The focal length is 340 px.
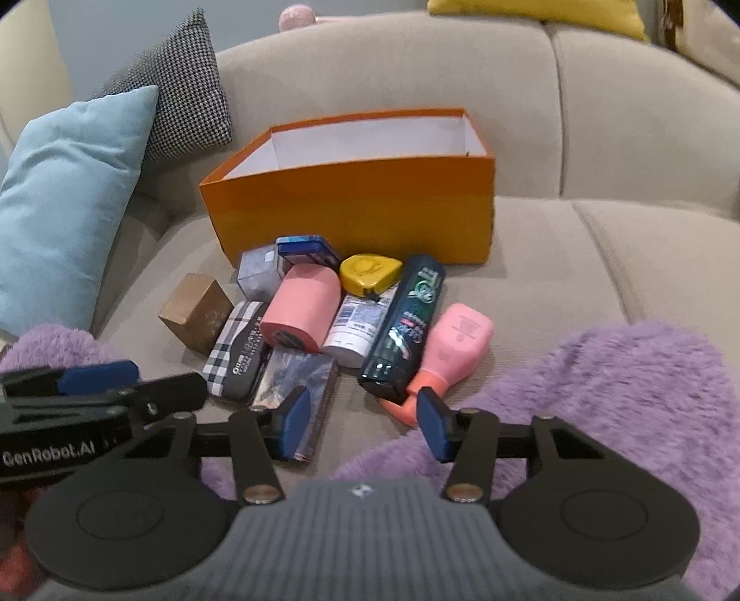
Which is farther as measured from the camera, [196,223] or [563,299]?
[196,223]

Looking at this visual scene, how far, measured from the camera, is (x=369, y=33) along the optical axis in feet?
1.302

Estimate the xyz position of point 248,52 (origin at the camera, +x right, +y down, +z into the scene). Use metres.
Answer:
(-0.215, -0.425, 0.436)

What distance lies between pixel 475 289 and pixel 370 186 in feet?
0.464

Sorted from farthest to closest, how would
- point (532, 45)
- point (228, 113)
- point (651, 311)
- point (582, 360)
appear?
point (228, 113), point (532, 45), point (651, 311), point (582, 360)

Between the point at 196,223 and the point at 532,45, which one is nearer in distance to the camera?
the point at 532,45

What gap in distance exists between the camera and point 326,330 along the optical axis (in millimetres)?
297

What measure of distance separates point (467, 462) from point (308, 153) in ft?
1.616

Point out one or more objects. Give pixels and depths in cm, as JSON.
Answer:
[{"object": "pink bottle", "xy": [446, 356], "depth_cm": 25.1}]

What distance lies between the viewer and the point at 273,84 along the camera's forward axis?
1.453ft

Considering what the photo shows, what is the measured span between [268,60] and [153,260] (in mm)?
384

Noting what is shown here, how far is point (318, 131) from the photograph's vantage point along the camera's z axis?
0.456 metres

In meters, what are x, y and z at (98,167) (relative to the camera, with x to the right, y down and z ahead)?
(-0.430, -0.219, 0.377)

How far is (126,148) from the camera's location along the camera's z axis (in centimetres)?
40.3

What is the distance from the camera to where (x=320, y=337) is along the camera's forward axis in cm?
28.8

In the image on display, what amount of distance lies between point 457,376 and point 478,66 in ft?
1.356

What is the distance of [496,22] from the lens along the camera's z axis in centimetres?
35.8

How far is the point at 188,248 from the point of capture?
509 millimetres
